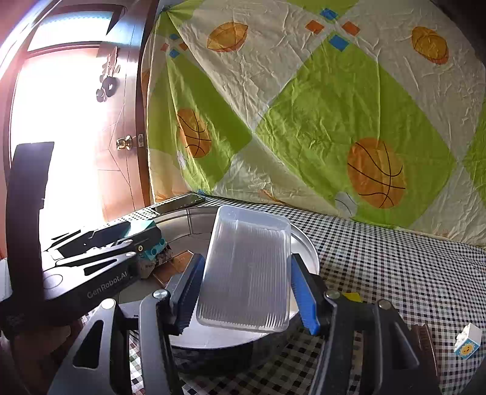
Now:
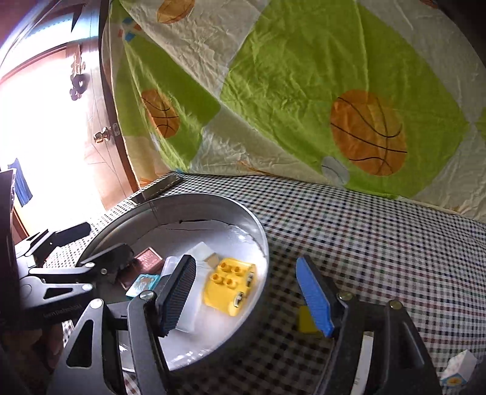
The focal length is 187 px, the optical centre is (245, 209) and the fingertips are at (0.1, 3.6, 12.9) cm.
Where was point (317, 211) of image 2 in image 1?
[332, 235]
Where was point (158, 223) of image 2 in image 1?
[191, 231]
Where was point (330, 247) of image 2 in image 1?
[347, 260]
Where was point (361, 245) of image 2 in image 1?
[371, 259]
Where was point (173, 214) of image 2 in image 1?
[207, 225]
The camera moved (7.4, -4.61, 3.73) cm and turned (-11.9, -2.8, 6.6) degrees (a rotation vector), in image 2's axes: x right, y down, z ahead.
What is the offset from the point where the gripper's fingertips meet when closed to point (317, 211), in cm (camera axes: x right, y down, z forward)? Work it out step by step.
Same point in image 1: (332, 235)
Lens distortion: too large to triangulate
Depth by eye: about 31.4 cm
Right of the camera: about 12.8 cm
Down from the camera: about 0.4 cm
Offset = (right, down, depth) - fingertips = (12.8, 0.4, 31.4) - (0.1, 3.6, 12.9) = (12.7, -3.2, 18.5) cm
Would the fingertips close on that exact spot? no
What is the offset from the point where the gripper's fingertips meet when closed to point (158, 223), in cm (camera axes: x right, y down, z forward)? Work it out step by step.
Same point in image 1: (191, 231)
Lens distortion: too large to triangulate
Depth by eye: about 31.0 cm
Right of the camera: about -15.5 cm
Down from the camera: about 2.5 cm
Offset = (right, down, depth) - fingertips = (-15.5, 2.5, 31.0) - (0.1, 3.6, 12.9) = (-15.6, -1.1, 18.1) cm
Would the fingertips close on that exact spot? no
